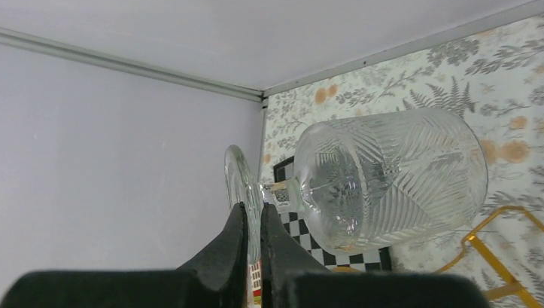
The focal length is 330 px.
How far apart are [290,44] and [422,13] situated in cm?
24.3

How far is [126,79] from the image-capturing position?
85.9cm

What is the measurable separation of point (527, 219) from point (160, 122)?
0.82m

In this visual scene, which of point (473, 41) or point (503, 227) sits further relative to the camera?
point (473, 41)

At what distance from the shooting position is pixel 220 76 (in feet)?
2.98

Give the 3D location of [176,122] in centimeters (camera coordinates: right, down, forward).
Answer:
(-27.6, -9.1, 93.1)

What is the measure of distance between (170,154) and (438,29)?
70.4 centimetres

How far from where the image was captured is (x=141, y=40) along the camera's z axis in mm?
694

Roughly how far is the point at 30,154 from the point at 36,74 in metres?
0.19

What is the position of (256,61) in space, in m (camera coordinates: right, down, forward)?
(-0.038, -0.216, 0.771)

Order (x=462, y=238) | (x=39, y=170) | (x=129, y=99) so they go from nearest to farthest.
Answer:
(x=462, y=238), (x=39, y=170), (x=129, y=99)

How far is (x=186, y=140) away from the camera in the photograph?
3.106 ft

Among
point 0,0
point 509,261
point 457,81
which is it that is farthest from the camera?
point 0,0

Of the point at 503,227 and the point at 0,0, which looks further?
the point at 0,0

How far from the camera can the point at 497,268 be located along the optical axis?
1.430ft

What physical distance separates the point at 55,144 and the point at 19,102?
0.12 meters

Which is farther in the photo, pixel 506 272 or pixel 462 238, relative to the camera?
pixel 462 238

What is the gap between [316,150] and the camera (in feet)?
0.51

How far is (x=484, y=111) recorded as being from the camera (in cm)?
47.9

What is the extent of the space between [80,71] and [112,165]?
0.808 ft

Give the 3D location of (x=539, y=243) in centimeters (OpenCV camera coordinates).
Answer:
(32.6, 11.0, 40.4)

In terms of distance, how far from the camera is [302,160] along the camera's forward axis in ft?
0.53

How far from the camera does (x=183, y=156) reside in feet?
3.09
